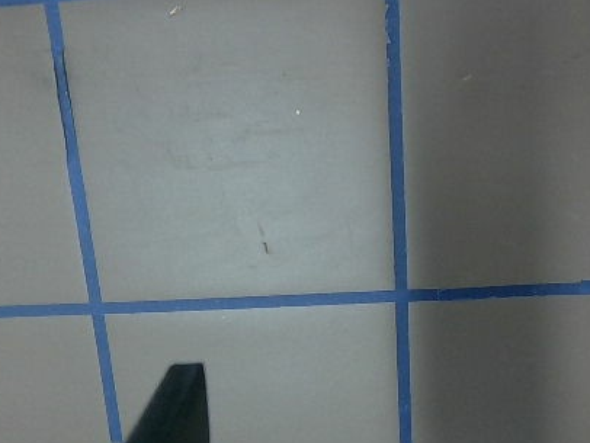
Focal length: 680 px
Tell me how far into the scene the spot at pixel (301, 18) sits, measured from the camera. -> 47.5 centimeters.
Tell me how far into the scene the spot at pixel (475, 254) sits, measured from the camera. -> 50.9 centimeters.
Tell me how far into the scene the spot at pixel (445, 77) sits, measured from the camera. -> 47.5 centimeters.
